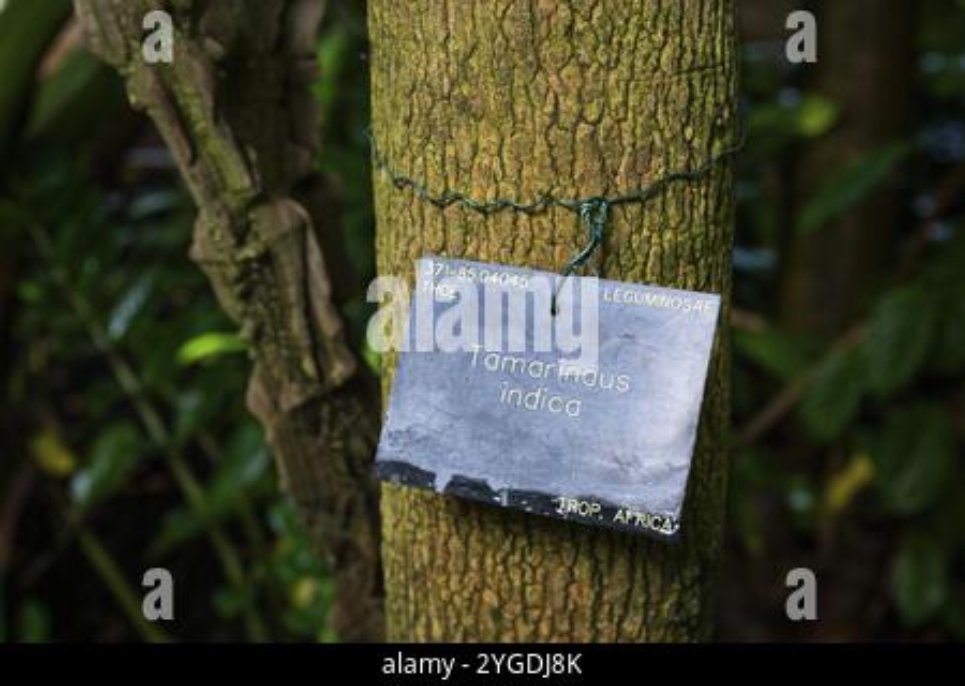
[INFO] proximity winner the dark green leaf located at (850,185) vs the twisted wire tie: The twisted wire tie.
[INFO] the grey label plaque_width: 103 mm.
